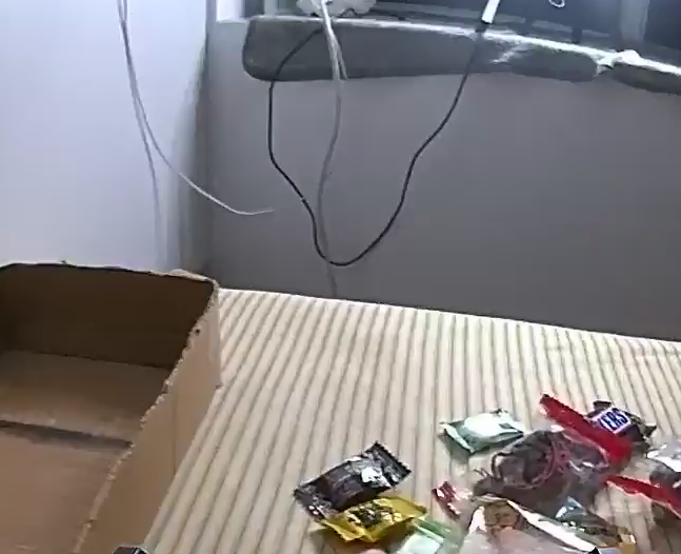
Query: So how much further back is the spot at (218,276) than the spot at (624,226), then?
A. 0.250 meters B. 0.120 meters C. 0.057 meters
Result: B. 0.120 meters
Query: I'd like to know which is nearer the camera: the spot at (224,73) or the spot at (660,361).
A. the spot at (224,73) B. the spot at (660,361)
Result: B. the spot at (660,361)
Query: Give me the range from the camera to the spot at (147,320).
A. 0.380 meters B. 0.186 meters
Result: A. 0.380 meters
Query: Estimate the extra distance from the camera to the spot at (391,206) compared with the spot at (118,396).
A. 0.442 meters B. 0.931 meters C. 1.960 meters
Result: A. 0.442 meters
